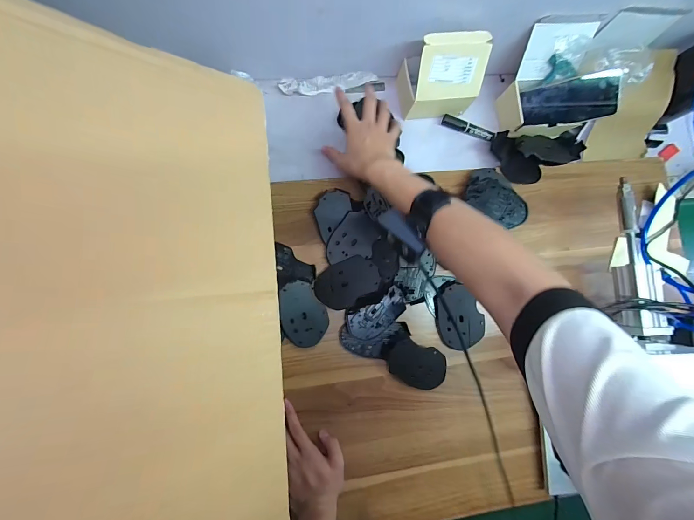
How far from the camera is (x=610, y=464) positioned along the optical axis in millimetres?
179

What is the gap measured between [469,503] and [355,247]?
473 mm

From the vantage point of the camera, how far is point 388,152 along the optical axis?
475 mm

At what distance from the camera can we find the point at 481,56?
494mm

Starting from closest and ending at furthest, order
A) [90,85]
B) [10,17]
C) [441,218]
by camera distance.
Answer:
[10,17] < [90,85] < [441,218]

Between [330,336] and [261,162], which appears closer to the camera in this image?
[261,162]

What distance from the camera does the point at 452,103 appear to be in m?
0.572

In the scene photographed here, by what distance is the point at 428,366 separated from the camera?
506 millimetres

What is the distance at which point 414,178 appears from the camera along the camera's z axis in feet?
1.298

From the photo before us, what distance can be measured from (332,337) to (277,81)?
48.2 centimetres

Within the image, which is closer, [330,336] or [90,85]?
[90,85]

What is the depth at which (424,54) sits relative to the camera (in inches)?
18.83

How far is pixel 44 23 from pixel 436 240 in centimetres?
34.7

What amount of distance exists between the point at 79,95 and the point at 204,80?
0.071 meters

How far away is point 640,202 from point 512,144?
0.286 m

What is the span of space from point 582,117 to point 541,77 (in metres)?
0.104

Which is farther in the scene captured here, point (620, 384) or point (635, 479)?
point (620, 384)

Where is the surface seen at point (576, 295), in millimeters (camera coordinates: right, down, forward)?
(196, 31, 259)

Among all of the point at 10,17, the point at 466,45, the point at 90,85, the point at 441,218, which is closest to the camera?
the point at 10,17

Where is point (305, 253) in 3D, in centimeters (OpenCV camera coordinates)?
(-7.1, -1.1, 52.1)

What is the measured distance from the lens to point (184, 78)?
7.80 inches

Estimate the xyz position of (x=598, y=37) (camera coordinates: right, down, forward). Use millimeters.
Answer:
(435, -386, 523)

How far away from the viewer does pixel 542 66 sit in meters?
0.545
